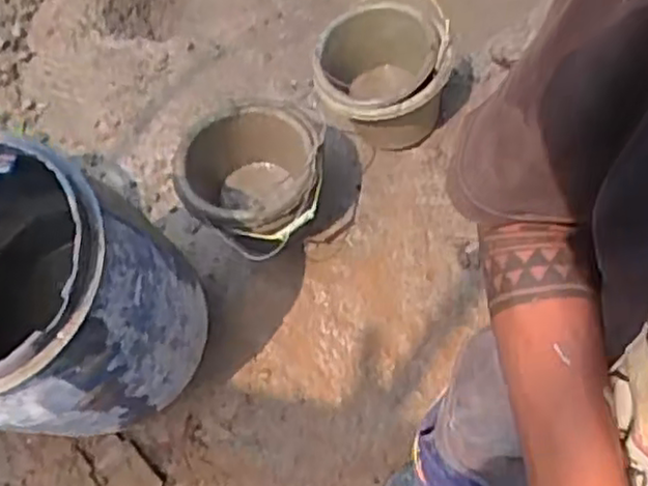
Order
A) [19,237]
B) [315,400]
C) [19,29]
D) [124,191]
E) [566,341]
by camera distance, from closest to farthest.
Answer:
[566,341] < [19,237] < [315,400] < [124,191] < [19,29]

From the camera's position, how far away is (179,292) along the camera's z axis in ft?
3.819

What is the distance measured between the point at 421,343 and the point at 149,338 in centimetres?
62.0

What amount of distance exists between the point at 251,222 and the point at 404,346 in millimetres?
423

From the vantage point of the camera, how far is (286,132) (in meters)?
1.443

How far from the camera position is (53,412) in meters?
0.999

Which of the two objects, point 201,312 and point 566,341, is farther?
point 201,312

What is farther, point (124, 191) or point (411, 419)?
point (124, 191)

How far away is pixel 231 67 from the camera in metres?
1.757

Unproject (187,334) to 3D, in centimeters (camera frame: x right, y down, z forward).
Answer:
(-22.2, 14.8, 118.7)

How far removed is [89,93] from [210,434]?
34.31 inches

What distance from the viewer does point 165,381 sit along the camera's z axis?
3.897 ft

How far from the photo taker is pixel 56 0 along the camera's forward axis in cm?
187.0

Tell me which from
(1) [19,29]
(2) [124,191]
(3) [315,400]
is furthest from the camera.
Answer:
(1) [19,29]

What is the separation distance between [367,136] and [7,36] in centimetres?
95.2

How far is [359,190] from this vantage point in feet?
5.073

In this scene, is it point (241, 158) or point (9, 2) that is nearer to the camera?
point (241, 158)

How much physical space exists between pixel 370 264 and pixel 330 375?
239 mm

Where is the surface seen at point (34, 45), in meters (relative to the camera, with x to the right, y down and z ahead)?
(-0.719, -0.493, 1.805)

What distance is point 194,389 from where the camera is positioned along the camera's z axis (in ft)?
4.695

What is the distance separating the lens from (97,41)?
1.807 m

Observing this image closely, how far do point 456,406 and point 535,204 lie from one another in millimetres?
256

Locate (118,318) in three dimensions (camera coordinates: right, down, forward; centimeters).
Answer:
(-27.2, 10.0, 96.8)
